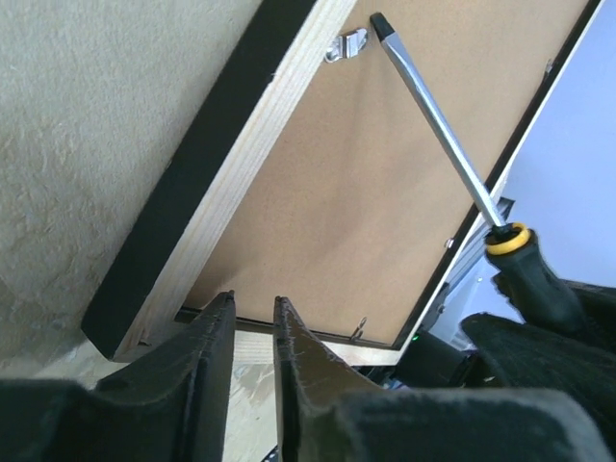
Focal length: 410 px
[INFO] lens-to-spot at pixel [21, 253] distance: 0.099 m.
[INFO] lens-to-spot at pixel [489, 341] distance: 0.183 m.
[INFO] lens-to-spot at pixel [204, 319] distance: 0.112 m.
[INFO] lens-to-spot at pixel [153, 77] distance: 0.108 m.
